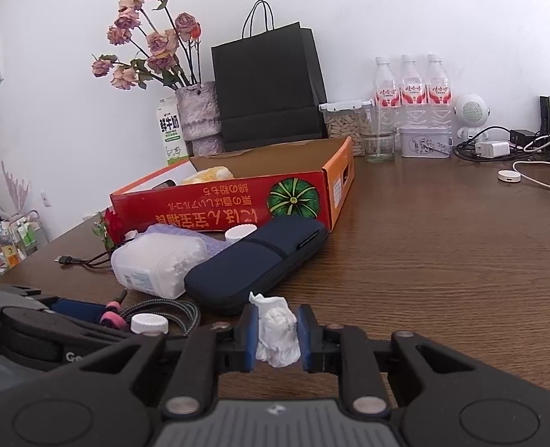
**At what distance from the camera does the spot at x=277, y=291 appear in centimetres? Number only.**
26.8

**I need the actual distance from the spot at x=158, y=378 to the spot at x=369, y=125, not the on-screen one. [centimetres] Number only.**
66.9

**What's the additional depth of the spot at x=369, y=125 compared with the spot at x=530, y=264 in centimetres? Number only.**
43.1

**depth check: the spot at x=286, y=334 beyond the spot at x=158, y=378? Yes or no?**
yes

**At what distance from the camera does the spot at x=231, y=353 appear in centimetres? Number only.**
8.8

